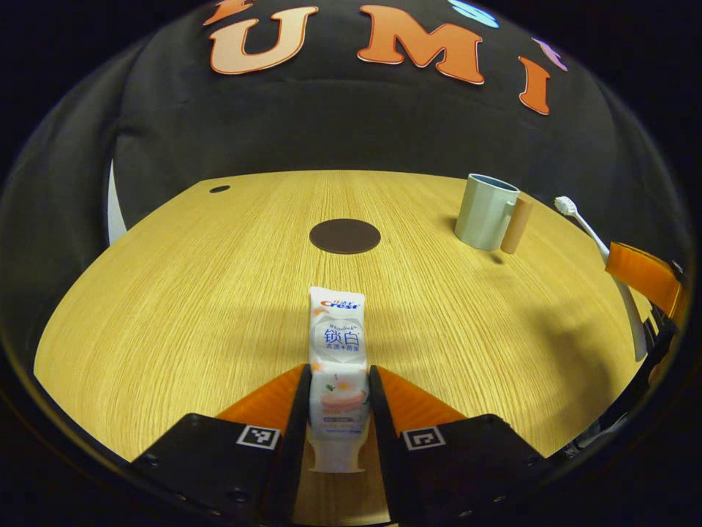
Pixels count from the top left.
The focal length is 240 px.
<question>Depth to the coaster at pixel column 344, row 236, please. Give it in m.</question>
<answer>Around 0.186 m.</answer>
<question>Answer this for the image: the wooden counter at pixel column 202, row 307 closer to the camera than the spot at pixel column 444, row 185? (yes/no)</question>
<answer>Yes.</answer>
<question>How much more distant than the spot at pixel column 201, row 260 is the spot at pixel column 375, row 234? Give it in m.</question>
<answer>Around 0.038 m.</answer>
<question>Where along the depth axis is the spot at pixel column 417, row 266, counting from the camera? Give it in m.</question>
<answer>Around 0.166 m.</answer>
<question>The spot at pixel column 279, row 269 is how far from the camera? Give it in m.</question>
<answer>Around 0.152 m.</answer>
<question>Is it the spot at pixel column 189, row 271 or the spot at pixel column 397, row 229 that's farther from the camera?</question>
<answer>The spot at pixel column 397, row 229.</answer>
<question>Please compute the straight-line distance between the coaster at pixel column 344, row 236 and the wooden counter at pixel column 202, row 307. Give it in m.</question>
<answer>Around 0.121 m.</answer>
